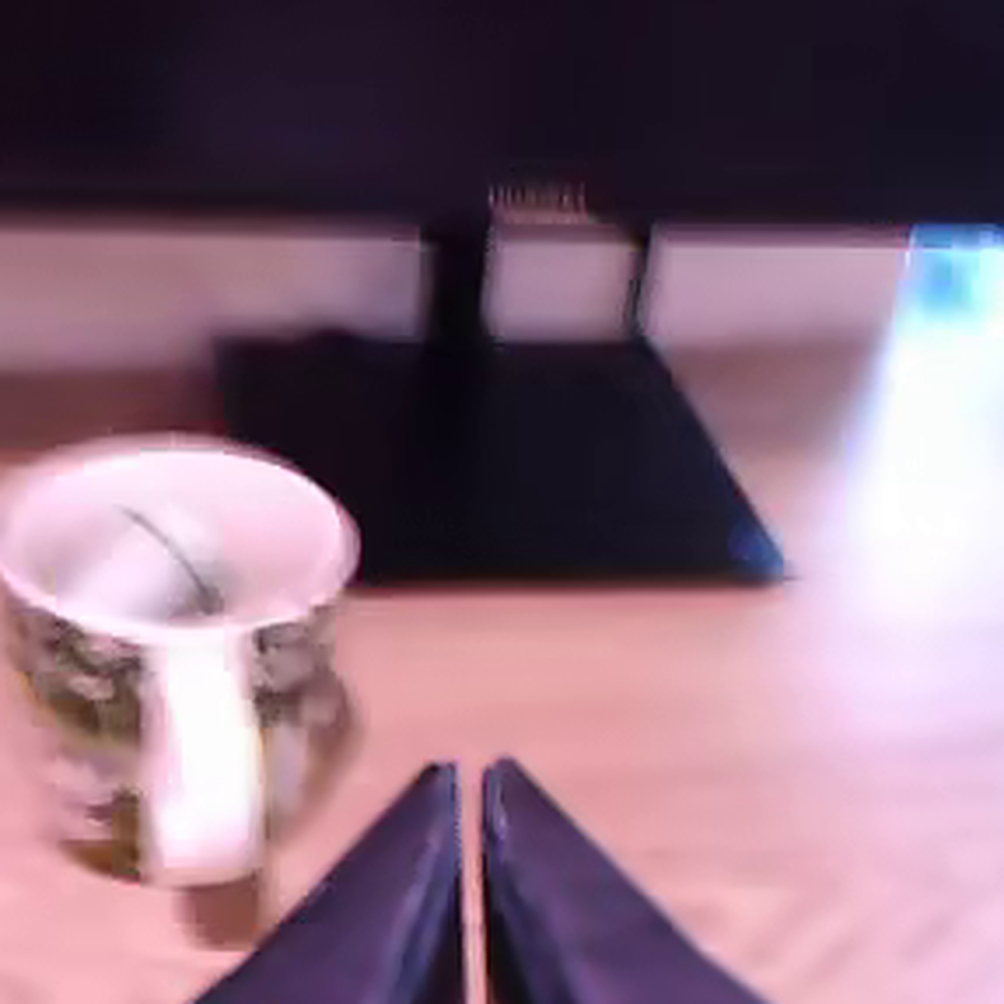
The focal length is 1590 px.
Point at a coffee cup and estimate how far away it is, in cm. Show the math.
Position in the image: (169, 648)
Endpoints: (30, 697), (334, 617)
Size in pixels = √((334 - 30)² + (697 - 617)²) = 314 px
Real size ≈ 7.1 cm
Depth = focal length × real size / size in pixels = 1590 × 7.1 / 314 = 36.0 cm
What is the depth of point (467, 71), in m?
0.452
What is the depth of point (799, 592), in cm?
49.7
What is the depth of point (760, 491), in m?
0.551
